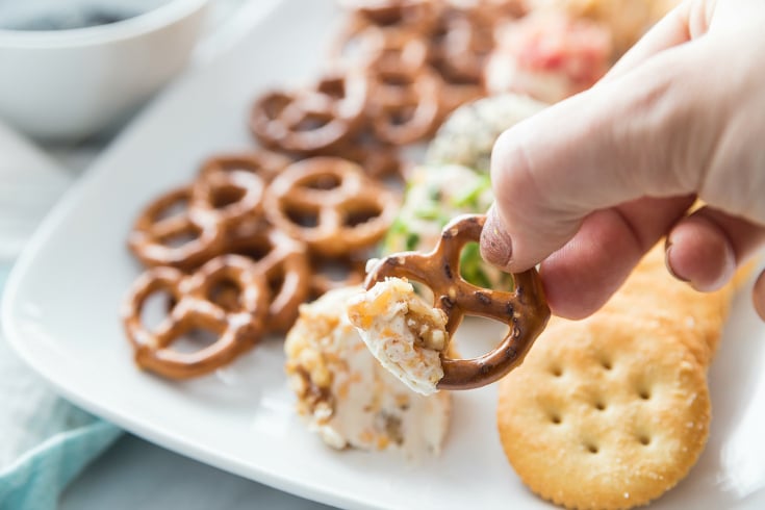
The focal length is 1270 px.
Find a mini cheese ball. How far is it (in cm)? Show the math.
Position in the image: (357, 386)
Edges: (295, 324), (428, 453)
Apparent size = √((428 − 295)² + (453 − 324)²) = 185 px
Real size ≈ 4.9 cm
Distance = focal length × real size / apparent size = 1270 × 4.9 / 185 = 33.6 cm
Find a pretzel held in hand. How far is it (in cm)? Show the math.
Position in the image: (472, 303)
Edges: (419, 253), (521, 359)
Apparent size = √((521 − 419)² + (359 − 253)²) = 147 px
Real size ≈ 3.3 cm
Distance = focal length × real size / apparent size = 1270 × 3.3 / 147 = 28.5 cm
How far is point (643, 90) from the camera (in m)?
0.236
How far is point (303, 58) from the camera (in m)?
0.503
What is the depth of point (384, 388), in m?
0.338
